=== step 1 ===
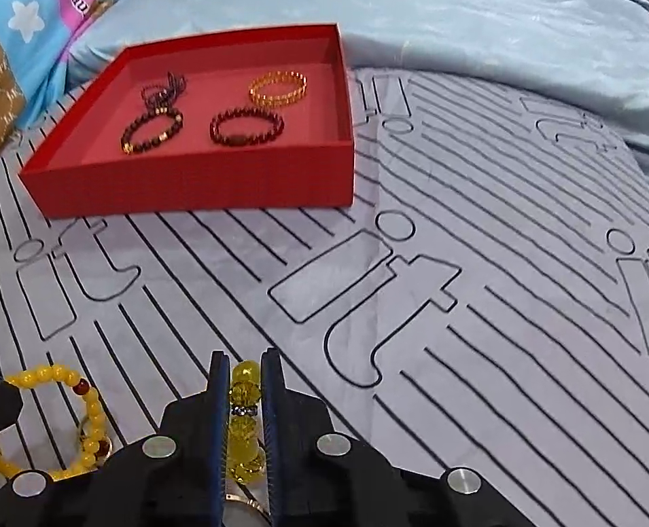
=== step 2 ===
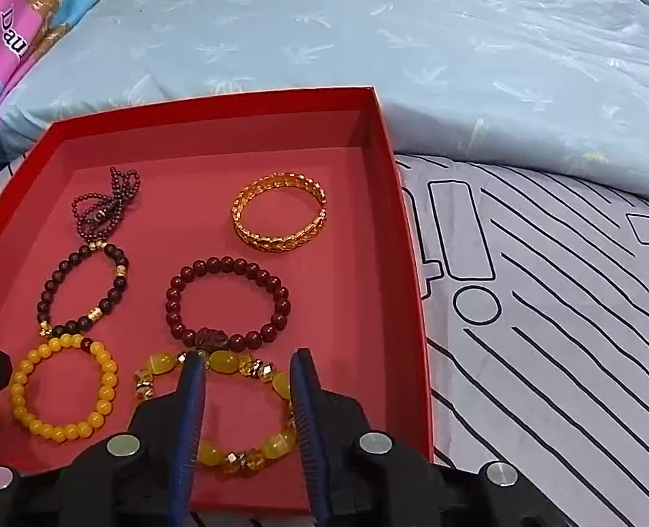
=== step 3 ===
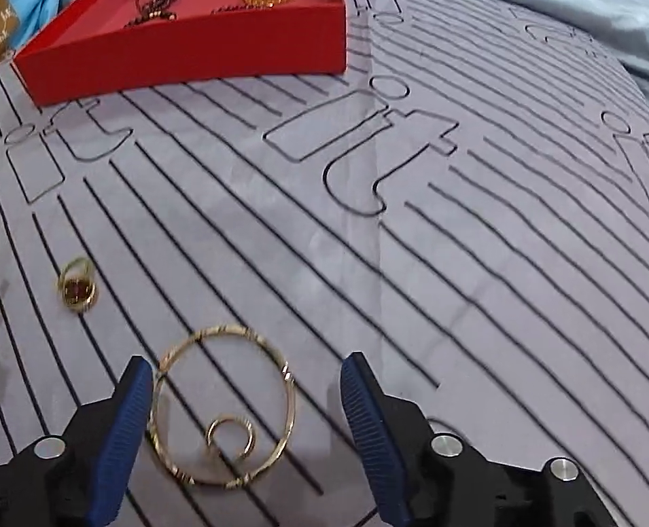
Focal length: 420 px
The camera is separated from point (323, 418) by 14.2 cm.
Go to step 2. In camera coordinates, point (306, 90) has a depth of 25.7 cm.
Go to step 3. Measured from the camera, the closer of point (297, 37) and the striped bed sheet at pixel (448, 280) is the striped bed sheet at pixel (448, 280).
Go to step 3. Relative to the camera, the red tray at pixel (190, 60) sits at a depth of 24.4 cm.
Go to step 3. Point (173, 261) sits 17.9 cm from the camera.
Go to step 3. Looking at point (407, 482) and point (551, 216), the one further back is point (551, 216).
